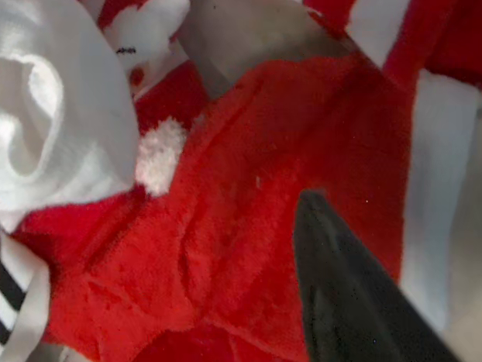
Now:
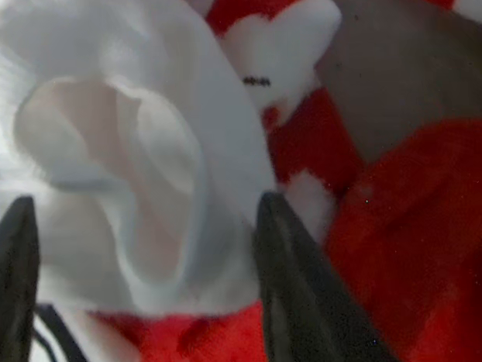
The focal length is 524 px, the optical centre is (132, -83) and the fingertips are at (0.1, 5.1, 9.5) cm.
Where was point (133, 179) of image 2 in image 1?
[25, 117]
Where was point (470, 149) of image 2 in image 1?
[266, 80]
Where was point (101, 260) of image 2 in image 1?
out of view
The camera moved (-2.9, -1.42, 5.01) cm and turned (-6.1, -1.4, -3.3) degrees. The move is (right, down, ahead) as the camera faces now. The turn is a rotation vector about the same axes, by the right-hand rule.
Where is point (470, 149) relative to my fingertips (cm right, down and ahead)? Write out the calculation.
Match in image 1: (266, 80)
Lens distortion: small
Without the rotation = (266, 80) rotated by (6.1, 1.4, 3.3) degrees = (268, 29)
Disparity in x = 268 − 470 = -202 px
Pixels from centre = 268 − 132 = 136 px
Depth = (focal length × move right − pixels from centre × move ahead) ÷ disparity = (524 × (-2.9) − 136 × 5.01) ÷ (-202) = (-1519.6 − 681.36) ÷ (-202) = -2200.96 ÷ (-202) = 10.9 cm
Right of the camera ≈ 7.1 cm
Down from the camera ≈ 4.5 cm
Offset = (right, down, depth) − fingertips = (7.1, 4.5, 10.9) − (0.1, 5.1, 9.5) = (7.0, -0.6, 1.4) cm
Is that point where the fingertips would close? no
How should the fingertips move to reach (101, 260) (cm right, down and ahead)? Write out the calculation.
Match in image 1: out of view, so can't triangulate
Estimated depth ≈ 9.4 cm
Right of the camera ≈ -0.5 cm
Down from the camera ≈ 5.7 cm
Offset = (right, down, depth) − fingertips = (-0.5, 5.7, 9.4) − (0.1, 5.1, 9.5) = (-0.6, 0.6, -0.1) cm
Is that point where the fingertips would close? yes
